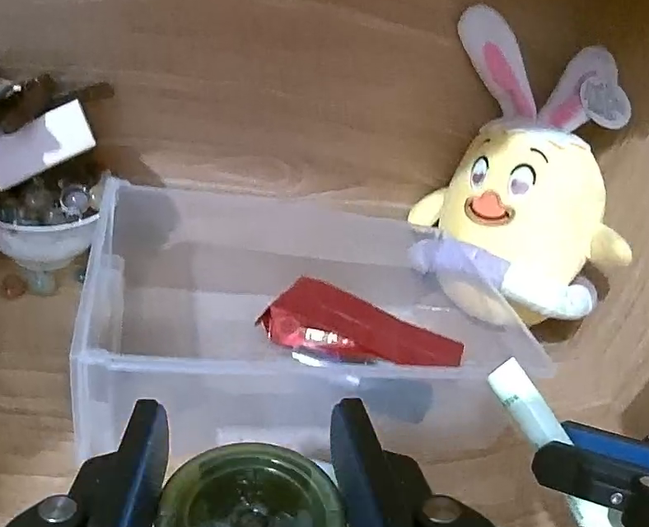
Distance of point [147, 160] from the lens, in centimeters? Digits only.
38.7
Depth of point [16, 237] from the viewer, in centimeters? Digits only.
27.7
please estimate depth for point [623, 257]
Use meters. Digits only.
0.335
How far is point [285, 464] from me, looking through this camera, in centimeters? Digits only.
9.5
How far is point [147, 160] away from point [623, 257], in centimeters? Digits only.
38.1
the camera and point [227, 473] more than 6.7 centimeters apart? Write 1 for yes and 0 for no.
1
